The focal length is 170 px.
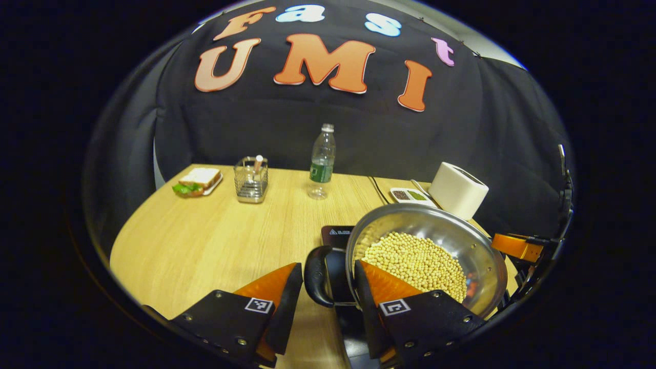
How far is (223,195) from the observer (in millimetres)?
402

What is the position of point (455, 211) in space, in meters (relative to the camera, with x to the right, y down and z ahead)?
(0.407, 0.087, 0.397)

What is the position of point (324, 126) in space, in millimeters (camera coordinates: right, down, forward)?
(-8, -174, 387)

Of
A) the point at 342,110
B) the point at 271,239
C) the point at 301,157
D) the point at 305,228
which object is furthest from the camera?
the point at 301,157

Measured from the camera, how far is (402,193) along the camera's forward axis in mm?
500

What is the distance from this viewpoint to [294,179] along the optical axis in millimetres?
552

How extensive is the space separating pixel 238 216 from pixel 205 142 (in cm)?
54.0

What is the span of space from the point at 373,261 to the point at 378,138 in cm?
57.8

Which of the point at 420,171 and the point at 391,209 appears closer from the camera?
the point at 391,209

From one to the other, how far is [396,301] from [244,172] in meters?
0.41

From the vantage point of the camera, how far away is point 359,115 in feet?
1.92

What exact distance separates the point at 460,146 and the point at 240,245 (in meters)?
0.99

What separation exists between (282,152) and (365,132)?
0.36 meters

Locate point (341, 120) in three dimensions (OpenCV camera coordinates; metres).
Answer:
(0.055, -0.300, 0.601)

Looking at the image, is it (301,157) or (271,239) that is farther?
(301,157)

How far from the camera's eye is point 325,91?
0.53 meters

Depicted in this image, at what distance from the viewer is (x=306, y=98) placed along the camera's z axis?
21.49 inches

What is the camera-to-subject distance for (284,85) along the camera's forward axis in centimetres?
50.2

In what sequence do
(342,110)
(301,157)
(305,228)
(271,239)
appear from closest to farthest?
(271,239)
(305,228)
(342,110)
(301,157)

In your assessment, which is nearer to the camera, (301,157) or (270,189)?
(270,189)

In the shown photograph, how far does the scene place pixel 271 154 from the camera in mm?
668

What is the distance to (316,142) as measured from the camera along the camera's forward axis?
0.41 m

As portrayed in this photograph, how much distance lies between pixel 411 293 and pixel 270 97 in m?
0.71
